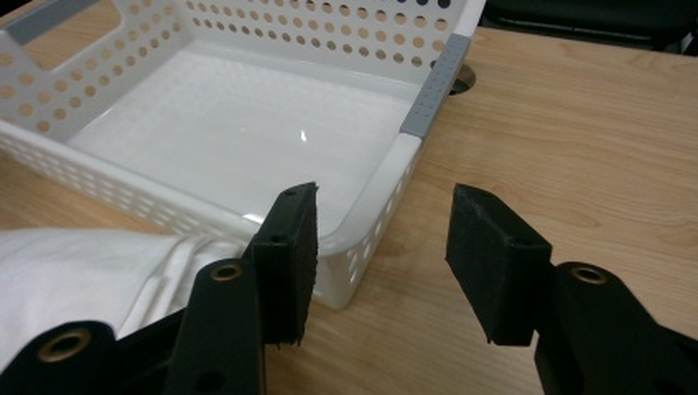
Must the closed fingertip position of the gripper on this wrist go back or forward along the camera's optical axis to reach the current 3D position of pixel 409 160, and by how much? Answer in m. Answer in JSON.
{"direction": "forward", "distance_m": 0.027}

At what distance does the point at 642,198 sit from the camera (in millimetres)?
212

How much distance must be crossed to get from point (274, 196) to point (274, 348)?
0.315 ft

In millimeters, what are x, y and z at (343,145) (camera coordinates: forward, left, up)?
(259, 4, 37)

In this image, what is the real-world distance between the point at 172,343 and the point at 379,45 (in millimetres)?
264

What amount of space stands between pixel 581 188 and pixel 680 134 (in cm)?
8.8

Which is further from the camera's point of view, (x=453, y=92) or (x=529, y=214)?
(x=453, y=92)

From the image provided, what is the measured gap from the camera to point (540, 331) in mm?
71

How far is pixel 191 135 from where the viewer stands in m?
0.280

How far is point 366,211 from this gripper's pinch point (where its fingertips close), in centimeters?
1.4

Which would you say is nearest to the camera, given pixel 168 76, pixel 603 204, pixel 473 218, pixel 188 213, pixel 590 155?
pixel 473 218

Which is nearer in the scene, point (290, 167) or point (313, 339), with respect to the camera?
point (313, 339)

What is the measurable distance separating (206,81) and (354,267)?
0.243 meters

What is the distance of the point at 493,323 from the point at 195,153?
0.247 meters

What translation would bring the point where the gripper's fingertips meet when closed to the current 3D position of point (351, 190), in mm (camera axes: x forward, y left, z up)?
(122, 7, 11)

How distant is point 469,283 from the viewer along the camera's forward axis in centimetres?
8.8

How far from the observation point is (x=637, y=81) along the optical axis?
0.895ft

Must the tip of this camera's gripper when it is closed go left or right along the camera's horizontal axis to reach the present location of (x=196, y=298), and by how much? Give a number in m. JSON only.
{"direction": "left", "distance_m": 0.035}

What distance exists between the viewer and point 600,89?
0.888 ft

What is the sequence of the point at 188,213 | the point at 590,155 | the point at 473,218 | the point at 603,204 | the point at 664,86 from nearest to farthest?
1. the point at 473,218
2. the point at 188,213
3. the point at 603,204
4. the point at 590,155
5. the point at 664,86

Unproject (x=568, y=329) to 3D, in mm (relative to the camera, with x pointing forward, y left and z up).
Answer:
(59, -36, -22)

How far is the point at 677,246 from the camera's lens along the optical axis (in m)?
0.192

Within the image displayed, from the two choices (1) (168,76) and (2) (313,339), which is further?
(1) (168,76)

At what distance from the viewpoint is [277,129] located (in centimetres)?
27.5

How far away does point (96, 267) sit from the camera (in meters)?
0.134

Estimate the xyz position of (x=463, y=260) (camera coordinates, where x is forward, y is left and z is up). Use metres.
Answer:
(0.092, -0.030, -0.016)

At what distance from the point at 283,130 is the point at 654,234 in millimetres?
242
